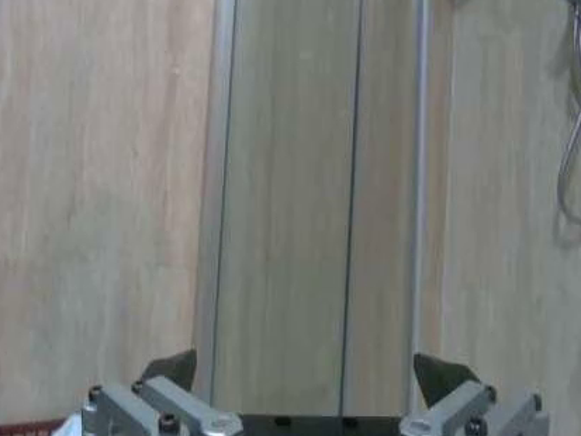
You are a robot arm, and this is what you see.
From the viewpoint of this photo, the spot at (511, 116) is 53.0 inches away.
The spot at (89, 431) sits 7.0 inches from the camera.
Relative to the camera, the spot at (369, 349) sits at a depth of 25.0 inches.
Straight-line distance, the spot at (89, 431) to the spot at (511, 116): 55.3 inches.
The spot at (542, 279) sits 49.0 inches from the camera.
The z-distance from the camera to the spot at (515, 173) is 52.1 inches.
